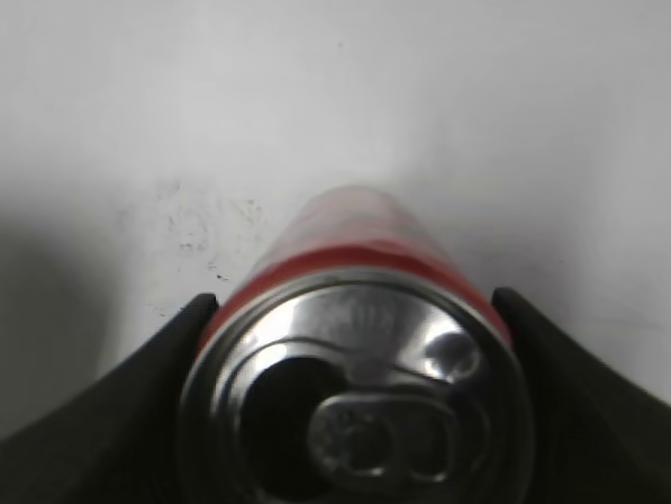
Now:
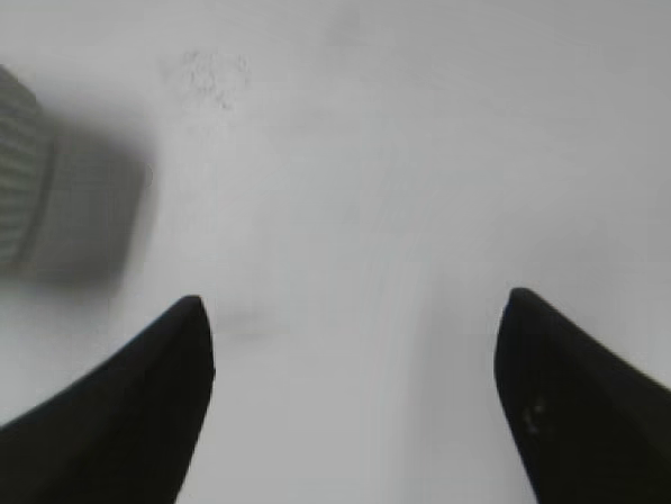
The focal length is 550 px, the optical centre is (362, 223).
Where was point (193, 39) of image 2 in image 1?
[182, 165]
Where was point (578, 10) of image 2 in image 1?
out of view
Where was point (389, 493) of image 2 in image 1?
out of view
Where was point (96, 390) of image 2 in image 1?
on the gripper
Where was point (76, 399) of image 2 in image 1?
on the gripper
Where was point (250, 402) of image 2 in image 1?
out of view
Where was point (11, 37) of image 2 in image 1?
out of view
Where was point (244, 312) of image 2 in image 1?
out of view
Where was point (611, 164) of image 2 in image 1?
out of view
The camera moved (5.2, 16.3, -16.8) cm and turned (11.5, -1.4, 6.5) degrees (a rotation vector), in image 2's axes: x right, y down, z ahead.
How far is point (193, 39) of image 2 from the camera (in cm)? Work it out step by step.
Same point in image 1: (182, 165)
Lens distortion: small
Without the rotation = (182, 165) rotated by (-11.5, 1.4, -6.5) degrees = (197, 295)
Parallax in y = 295 - 39 = 256 px
Pixels from centre = 295 - 223 = 72 px
Depth = (focal length * move down - pixels from centre * move ahead) / parallax = (550 * 16.3 - 72 * (-16.8)) / 256 = (8965 - (-1209.6)) / 256 = 10174.6 / 256 = 39.7 cm
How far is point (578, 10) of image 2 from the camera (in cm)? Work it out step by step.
Same point in image 1: out of view, so can't triangulate
Depth by eye ~ 40.1 cm
